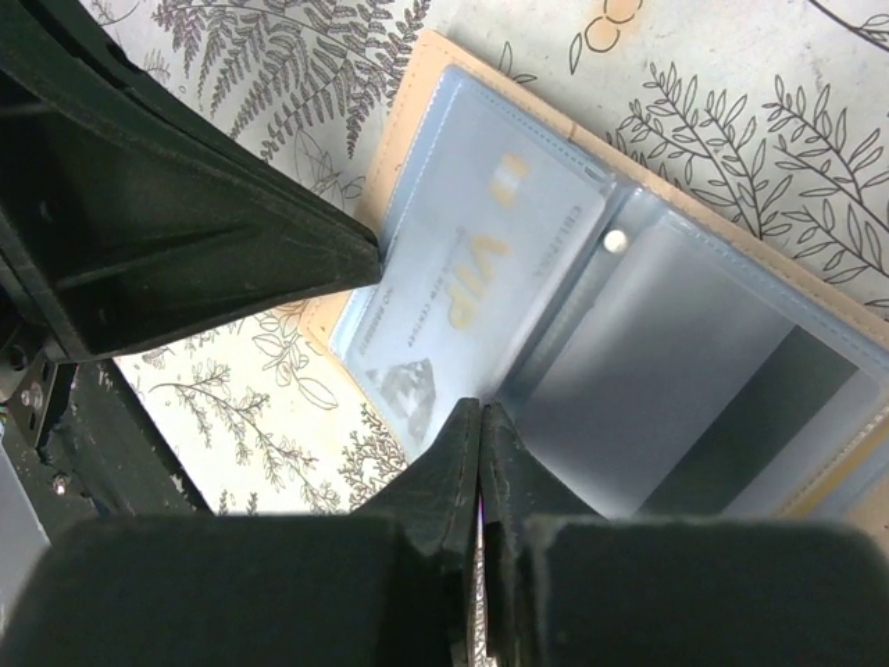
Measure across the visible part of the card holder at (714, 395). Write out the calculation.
Physical size ≈ 15.6 cm
Edge pixels: (361, 205), (870, 532)
Size in pixels = sqrt((870 - 361)^2 + (532 - 205)^2) = 605 px
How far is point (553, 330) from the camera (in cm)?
14.5
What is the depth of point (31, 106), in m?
0.12
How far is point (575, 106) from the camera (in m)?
0.15
